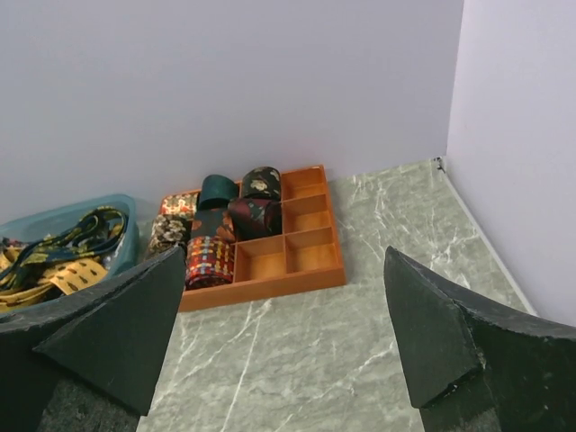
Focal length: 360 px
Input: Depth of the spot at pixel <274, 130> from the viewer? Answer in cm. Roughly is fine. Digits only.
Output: 67
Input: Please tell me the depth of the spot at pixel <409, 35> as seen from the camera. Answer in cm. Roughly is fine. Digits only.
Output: 57
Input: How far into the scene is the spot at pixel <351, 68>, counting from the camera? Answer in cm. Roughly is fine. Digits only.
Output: 60
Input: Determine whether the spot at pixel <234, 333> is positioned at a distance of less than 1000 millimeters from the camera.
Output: yes
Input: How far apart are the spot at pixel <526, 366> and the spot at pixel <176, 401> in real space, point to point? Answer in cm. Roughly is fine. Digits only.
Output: 54
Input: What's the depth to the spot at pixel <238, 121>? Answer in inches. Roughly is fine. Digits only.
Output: 26
